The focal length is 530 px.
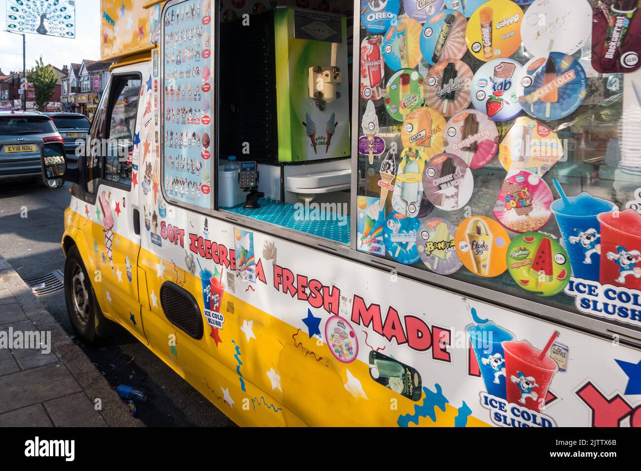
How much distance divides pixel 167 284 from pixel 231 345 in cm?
73

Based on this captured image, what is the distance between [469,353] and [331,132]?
226 cm

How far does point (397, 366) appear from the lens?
1.80 metres

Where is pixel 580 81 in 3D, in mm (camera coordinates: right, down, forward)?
(639, -380, 1293)

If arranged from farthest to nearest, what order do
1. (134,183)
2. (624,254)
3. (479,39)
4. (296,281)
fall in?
1. (134,183)
2. (296,281)
3. (479,39)
4. (624,254)

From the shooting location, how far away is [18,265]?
7133 millimetres

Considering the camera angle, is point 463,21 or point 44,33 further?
point 44,33

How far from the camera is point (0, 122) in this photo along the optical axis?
12562 millimetres

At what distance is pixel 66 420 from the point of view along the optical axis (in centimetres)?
338

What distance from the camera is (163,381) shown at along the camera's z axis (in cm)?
414

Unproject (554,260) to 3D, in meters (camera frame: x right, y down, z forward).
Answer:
(0.61, 0.06, 1.37)

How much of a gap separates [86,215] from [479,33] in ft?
12.2

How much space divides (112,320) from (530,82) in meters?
3.84

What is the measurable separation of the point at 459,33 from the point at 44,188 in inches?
538

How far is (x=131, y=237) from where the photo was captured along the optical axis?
3582mm

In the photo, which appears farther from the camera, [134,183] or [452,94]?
[134,183]

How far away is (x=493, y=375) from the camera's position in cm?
152

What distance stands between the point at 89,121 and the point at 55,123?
1.79 metres

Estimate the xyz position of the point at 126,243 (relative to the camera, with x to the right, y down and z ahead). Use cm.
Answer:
(-134, 6, 364)

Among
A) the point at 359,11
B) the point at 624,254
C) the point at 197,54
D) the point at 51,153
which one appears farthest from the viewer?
the point at 51,153

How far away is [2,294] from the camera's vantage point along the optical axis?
558 centimetres
